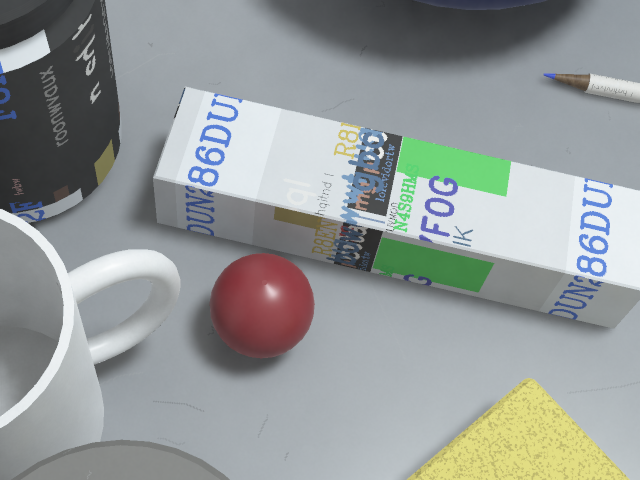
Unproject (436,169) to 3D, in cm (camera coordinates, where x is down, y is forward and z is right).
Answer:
(-2.8, 39.8, 4.6)

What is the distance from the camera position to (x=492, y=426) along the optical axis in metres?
0.359

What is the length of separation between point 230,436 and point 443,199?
122 millimetres

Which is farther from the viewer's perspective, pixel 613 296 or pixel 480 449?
pixel 613 296

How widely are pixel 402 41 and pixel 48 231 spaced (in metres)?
0.187

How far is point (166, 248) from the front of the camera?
41.1cm

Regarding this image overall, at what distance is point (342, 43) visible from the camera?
47.1cm

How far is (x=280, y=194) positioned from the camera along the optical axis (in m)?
0.385

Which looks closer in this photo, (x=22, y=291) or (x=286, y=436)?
(x=22, y=291)

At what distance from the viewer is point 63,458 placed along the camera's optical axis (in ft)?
0.791

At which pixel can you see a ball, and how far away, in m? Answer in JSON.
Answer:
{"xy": [262, 305], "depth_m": 0.361}

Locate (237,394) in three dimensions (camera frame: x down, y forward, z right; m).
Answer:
(0.059, 0.384, -0.032)

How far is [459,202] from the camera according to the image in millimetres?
391

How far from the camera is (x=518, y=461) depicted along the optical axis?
0.353 m

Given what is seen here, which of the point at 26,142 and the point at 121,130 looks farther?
the point at 121,130

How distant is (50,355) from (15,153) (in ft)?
0.255

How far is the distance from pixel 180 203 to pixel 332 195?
6.1 centimetres

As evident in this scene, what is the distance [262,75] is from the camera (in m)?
0.457
